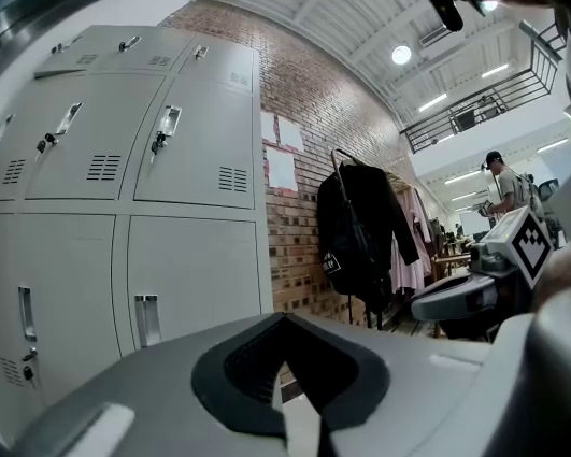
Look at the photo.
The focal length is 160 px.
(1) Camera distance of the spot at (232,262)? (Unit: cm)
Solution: 32.7 centimetres
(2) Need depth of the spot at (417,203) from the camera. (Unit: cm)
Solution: 116.7 centimetres
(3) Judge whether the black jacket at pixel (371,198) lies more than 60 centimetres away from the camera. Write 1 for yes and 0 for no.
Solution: 1
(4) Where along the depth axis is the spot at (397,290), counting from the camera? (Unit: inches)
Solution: 51.1 inches
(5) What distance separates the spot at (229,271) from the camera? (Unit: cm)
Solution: 31.9 centimetres
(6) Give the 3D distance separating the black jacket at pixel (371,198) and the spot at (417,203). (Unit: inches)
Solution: 26.4 inches
